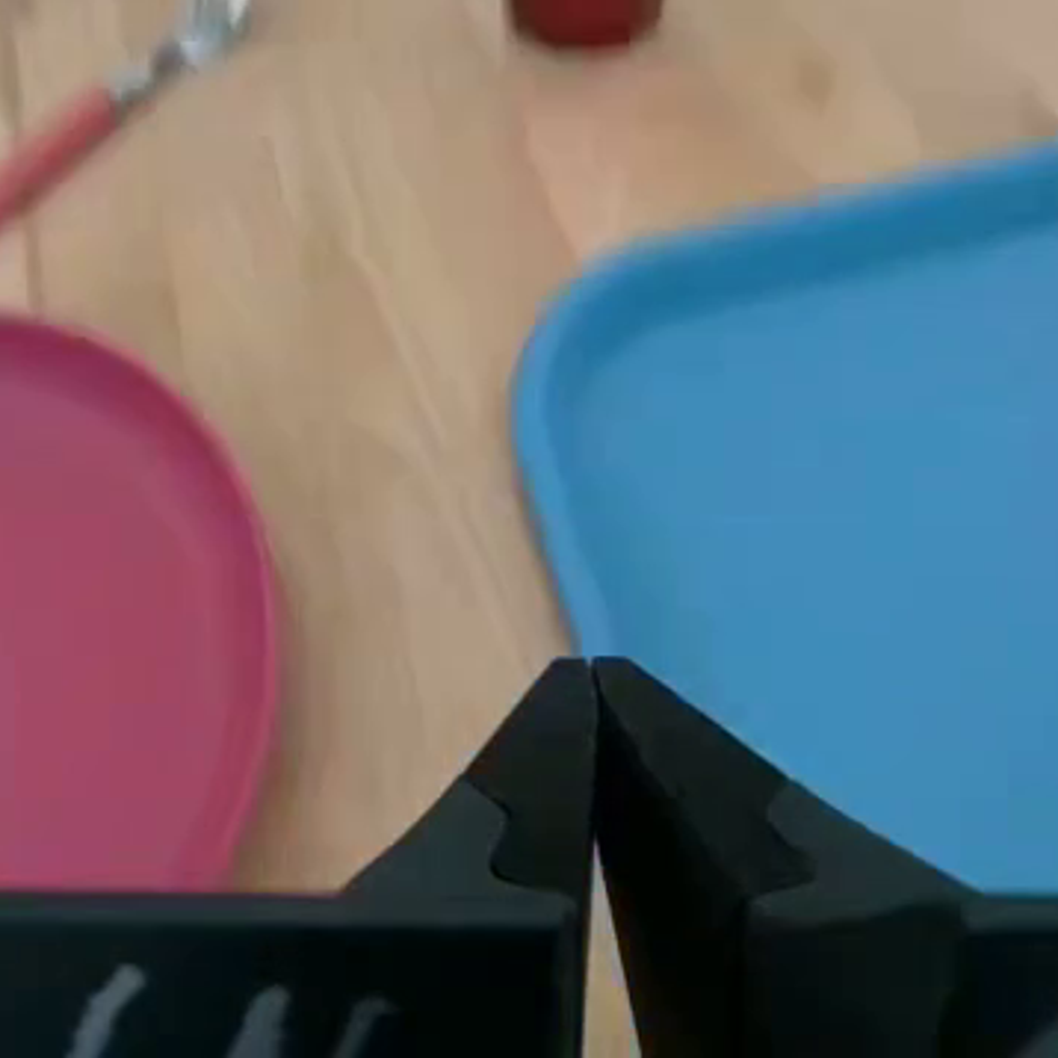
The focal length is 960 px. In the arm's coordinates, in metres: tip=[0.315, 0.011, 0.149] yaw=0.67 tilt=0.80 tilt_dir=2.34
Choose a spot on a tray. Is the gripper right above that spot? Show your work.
Tray: at (976, 427)
Spot straight below the gripper: (592, 858)
Gap right in the picture ~ 0.123 m
Gap up in the picture ~ 0.125 m
Picture right, in the arm's axes = (cos(yaw), sin(yaw)) = (cos(0.67), sin(0.67)) = (0.784, 0.621)
Picture up, in the arm's axes = (-sin(yaw), cos(yaw)) = (-0.621, 0.784)
Move = gap right * picture right + gap up * picture up = 0.123 * (0.784, 0.621) + 0.125 * (-0.621, 0.784) = (0.019, 0.174) m
New position = tip + move = (0.315, 0.011) + (0.019, 0.174) = (0.334, 0.185) m
Distance to move = sqrt(0.019**2 + 0.174**2) = 0.175 m
Lined up (within 0.02 m)? 0.175 >= 0.02, so no
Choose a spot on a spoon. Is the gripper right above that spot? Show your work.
Spoon: at (90, 116)
Spot straight below the gripper: (592, 858)
Gap right in the picture ~ -0.180 m
Gap up in the picture ~ 0.272 m
Picture right, in the arm's axes = (cos(yaw), sin(yaw)) = (cos(0.67), sin(0.67)) = (0.784, 0.621)
Picture up, in the arm's axes = (-sin(yaw), cos(yaw)) = (-0.621, 0.784)
Move = gap right * picture right + gap up * picture up = -0.180 * (0.784, 0.621) + 0.272 * (-0.621, 0.784) = (-0.310, 0.101) m
New position = tip + move = (0.315, 0.011) + (-0.310, 0.101) = (0.005, 0.112) m
Distance to move = sqrt((-0.310)**2 + 0.101**2) = 0.326 m
Lined up (within 0.02 m)? 0.326 >= 0.02, so no
